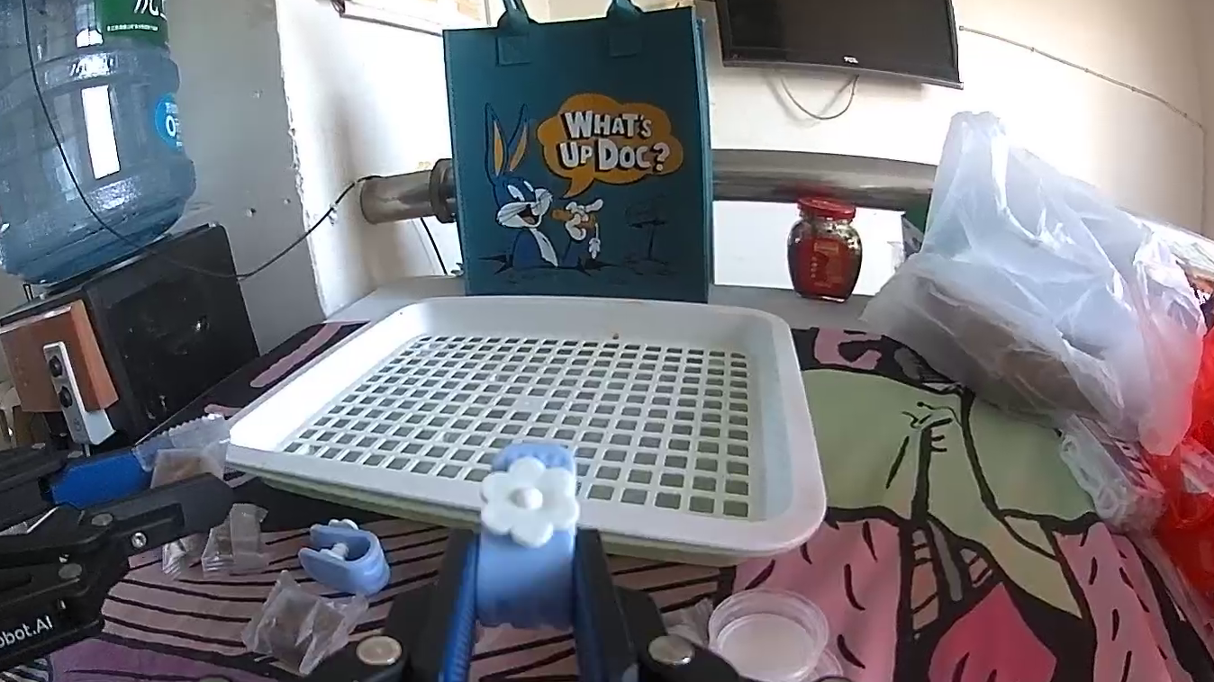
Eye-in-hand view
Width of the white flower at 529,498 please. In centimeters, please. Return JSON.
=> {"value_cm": 2.0}
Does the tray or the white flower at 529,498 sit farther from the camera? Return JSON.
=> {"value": "tray"}
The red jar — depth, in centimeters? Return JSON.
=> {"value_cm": 48.0}
